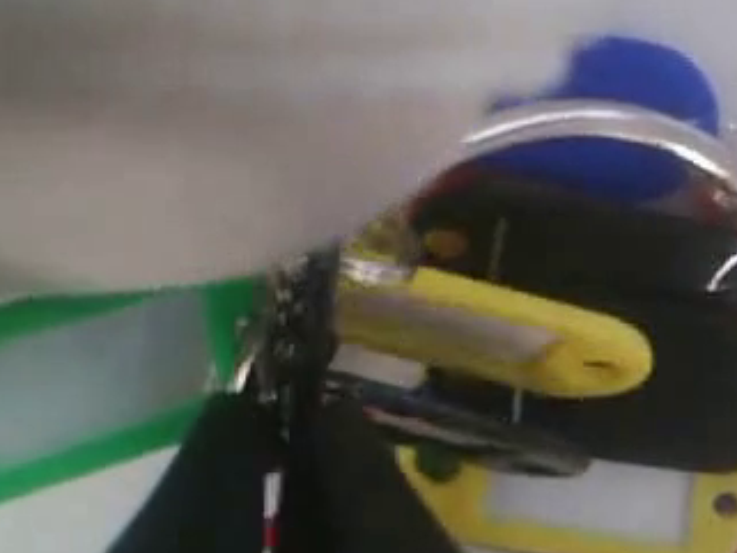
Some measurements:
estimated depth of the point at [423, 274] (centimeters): 14.4
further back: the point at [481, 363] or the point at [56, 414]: point at [56, 414]
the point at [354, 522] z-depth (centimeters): 9.3
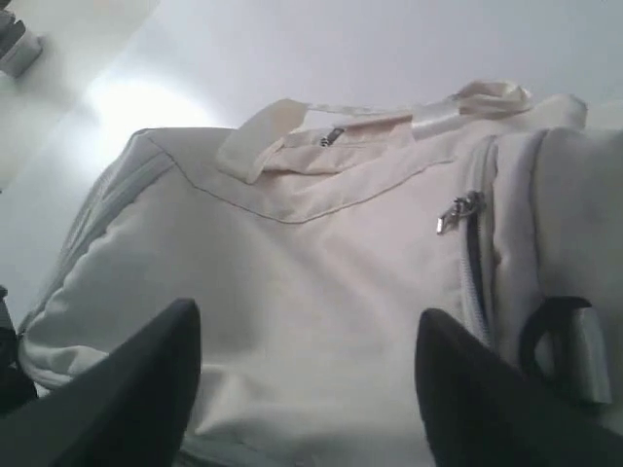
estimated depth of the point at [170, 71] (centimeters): 88.1
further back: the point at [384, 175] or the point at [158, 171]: point at [158, 171]
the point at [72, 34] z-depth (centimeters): 128.1
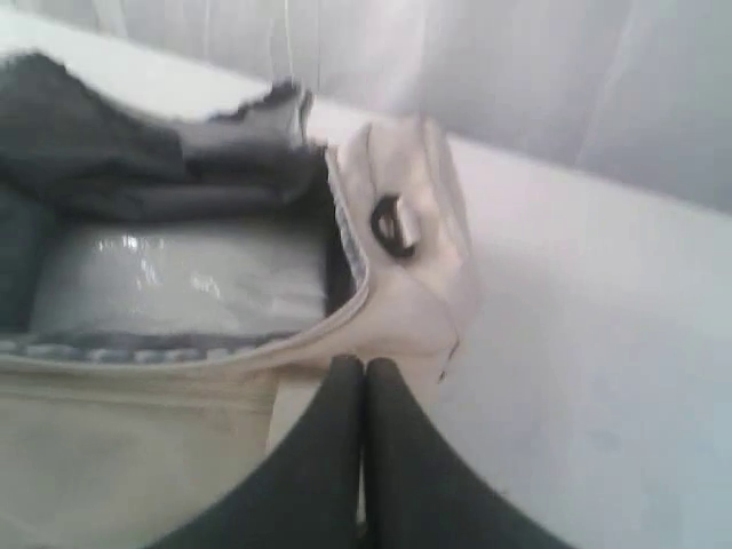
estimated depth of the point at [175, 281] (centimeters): 47.8
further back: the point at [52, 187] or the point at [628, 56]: point at [628, 56]
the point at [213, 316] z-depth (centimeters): 45.5
